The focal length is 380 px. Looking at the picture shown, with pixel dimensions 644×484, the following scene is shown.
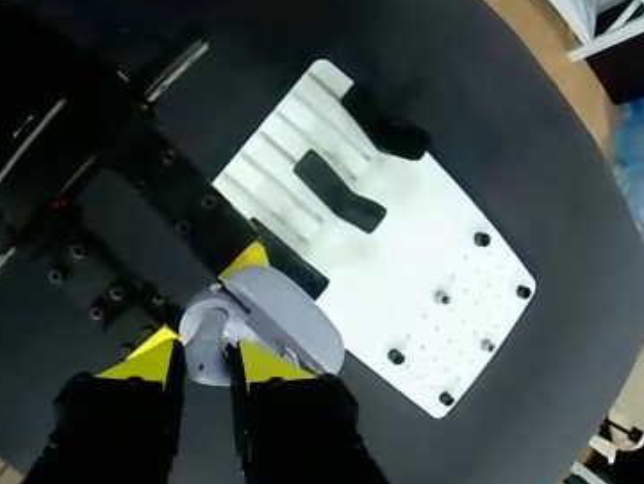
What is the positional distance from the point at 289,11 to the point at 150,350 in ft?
0.891

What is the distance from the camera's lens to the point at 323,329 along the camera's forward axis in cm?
11.5

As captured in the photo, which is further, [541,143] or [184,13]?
[541,143]

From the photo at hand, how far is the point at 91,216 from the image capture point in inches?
9.41

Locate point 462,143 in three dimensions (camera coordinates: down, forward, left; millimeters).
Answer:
(-80, 306, -126)

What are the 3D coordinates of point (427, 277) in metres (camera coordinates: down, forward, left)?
(0.030, 0.301, -0.087)

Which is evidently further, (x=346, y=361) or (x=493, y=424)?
(x=493, y=424)

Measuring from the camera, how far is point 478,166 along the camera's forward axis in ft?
1.023

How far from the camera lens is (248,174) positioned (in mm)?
258

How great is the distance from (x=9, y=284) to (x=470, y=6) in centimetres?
49.0

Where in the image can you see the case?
(272, 317)

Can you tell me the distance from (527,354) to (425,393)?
0.439ft

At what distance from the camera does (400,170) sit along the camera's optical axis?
286 millimetres

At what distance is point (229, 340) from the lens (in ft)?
0.389

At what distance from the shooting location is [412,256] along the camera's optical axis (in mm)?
296

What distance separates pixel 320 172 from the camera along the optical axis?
24.8cm

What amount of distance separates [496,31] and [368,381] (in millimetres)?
350
